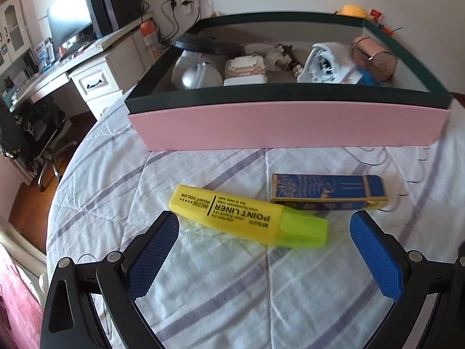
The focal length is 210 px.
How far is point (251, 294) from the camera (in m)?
0.098
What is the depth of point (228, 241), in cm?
12.0
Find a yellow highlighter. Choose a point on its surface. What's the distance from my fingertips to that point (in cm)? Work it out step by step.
Where the fingertips would meet: pixel (262, 206), depth ≈ 13.1 cm
Yellow highlighter: pixel (249, 218), depth ≈ 11.7 cm
Ahead = object depth - fingertip depth = 11.7 - 13.1 = -1.4 cm
Right of the fingertips ≈ -0.7 cm
Down from the fingertips ≈ 0.4 cm
Total distance = √(ahead² + right² + down²) = √((-1.4)² + (-0.7)² + 0.4²) = 1.6 cm
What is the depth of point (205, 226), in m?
0.127
